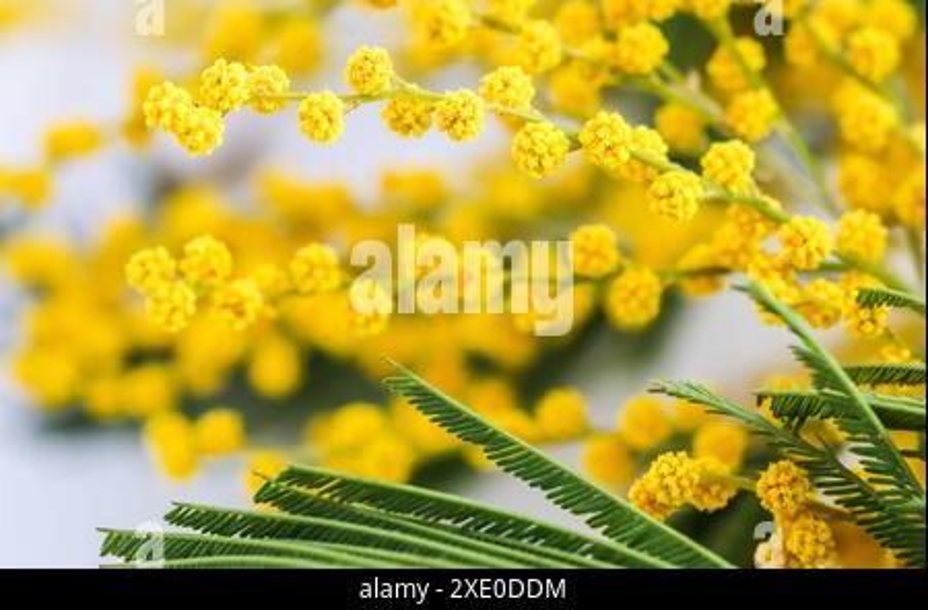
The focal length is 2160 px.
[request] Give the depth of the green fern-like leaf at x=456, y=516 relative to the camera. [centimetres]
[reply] approximately 23.1cm
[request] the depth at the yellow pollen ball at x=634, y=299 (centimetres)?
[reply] approximately 26.9cm
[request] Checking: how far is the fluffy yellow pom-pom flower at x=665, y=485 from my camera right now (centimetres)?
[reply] approximately 24.0cm
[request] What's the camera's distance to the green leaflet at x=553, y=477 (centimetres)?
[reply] approximately 23.2cm
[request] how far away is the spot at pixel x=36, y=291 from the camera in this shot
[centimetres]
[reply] approximately 36.7cm
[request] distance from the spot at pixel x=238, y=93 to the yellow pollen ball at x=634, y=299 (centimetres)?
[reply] approximately 6.3cm
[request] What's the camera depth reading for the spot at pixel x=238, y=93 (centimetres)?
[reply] approximately 23.1cm
